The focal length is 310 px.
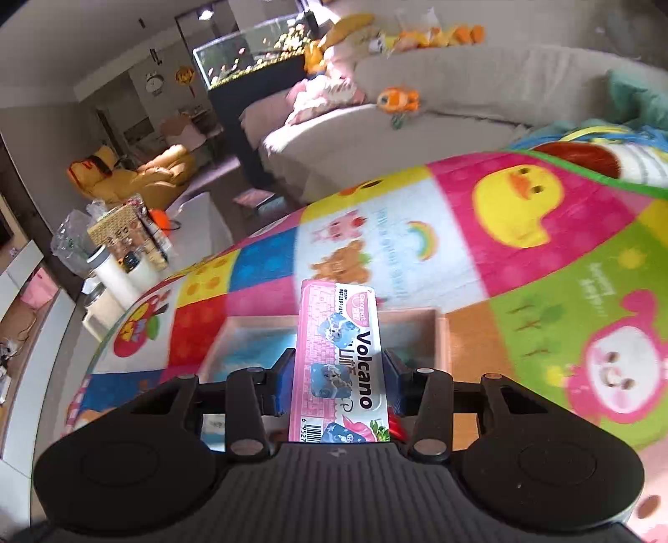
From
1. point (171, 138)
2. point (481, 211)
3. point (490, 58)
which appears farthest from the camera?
point (171, 138)

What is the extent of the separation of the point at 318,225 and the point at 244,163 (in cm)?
191.8

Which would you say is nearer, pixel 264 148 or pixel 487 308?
pixel 487 308

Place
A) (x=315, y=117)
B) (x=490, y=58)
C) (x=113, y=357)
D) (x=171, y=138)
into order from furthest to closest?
1. (x=171, y=138)
2. (x=315, y=117)
3. (x=490, y=58)
4. (x=113, y=357)

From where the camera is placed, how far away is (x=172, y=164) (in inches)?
76.09

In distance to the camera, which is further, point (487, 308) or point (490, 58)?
point (490, 58)

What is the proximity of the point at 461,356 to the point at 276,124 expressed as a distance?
6.144 ft

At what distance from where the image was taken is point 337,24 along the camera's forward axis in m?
1.320

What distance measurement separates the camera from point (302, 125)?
4.750 ft

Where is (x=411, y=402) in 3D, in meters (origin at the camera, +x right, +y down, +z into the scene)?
(0.023, 0.037, 0.090)

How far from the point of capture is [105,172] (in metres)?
1.769

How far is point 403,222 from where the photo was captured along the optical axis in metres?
0.350

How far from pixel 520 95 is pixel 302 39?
71.74 inches

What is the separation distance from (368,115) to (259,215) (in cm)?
66.2

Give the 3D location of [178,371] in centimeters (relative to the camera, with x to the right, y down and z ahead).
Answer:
(-19.9, 11.0, 34.0)

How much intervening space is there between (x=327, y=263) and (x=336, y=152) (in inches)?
31.50

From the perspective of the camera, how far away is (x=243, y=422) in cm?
6.4

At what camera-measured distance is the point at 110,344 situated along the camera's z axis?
424 mm

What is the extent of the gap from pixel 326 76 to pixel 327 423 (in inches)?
79.02

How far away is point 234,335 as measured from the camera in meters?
0.263

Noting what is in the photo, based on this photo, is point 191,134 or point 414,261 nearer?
point 414,261

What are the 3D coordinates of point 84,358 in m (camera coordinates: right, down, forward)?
(-0.711, 0.213, 0.638)

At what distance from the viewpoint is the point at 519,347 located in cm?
22.9
